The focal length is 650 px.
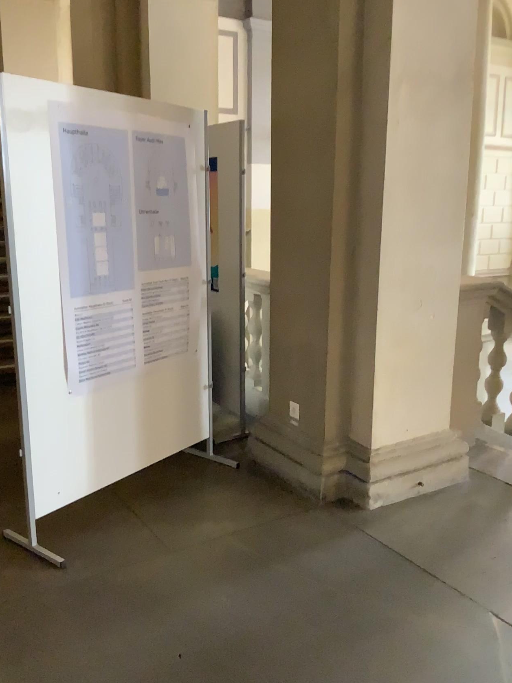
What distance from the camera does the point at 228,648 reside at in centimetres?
218

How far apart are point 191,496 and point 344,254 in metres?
1.44

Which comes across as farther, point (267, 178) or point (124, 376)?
point (267, 178)

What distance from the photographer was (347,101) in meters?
3.02

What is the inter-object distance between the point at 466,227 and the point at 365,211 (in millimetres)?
618

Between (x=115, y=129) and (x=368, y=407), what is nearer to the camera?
(x=115, y=129)

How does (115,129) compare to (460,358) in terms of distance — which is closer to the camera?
(115,129)

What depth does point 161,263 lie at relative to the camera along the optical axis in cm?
323

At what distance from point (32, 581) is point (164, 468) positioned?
1.12 metres

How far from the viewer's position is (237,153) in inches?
155

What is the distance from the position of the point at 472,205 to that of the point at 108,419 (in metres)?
2.12

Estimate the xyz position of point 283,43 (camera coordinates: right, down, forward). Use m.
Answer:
(0.14, -1.50, 3.28)

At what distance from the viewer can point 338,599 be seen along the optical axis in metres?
2.45

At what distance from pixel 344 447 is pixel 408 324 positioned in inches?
27.2

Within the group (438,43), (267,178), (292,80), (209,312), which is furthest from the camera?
(209,312)

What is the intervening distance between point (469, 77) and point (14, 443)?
10.8 feet

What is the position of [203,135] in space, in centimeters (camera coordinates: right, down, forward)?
(-31, -122, 386)

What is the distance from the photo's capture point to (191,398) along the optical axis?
3605 millimetres

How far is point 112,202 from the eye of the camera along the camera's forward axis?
2950mm

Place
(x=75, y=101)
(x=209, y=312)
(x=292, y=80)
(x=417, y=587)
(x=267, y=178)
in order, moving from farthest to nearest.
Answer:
(x=209, y=312)
(x=267, y=178)
(x=292, y=80)
(x=75, y=101)
(x=417, y=587)

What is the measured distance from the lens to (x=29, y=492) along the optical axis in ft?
9.04

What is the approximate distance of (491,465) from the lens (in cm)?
367

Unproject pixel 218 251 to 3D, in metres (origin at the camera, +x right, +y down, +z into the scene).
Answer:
(-0.23, -0.57, 4.11)
